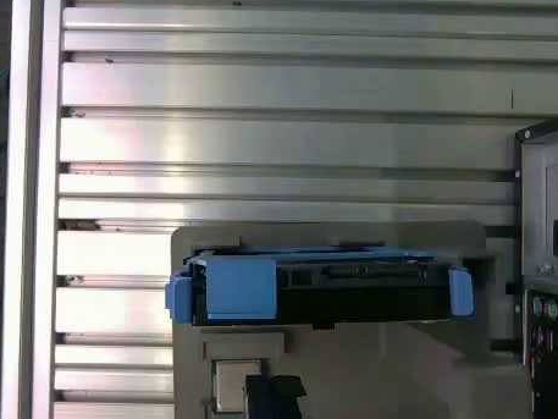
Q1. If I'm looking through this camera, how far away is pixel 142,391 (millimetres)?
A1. 331 millimetres.

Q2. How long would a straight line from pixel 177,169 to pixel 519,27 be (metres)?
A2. 0.267 metres.

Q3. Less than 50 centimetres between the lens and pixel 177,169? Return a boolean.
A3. True

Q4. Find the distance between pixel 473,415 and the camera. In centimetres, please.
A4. 20.0 centimetres.

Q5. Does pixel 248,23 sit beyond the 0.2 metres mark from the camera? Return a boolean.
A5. True

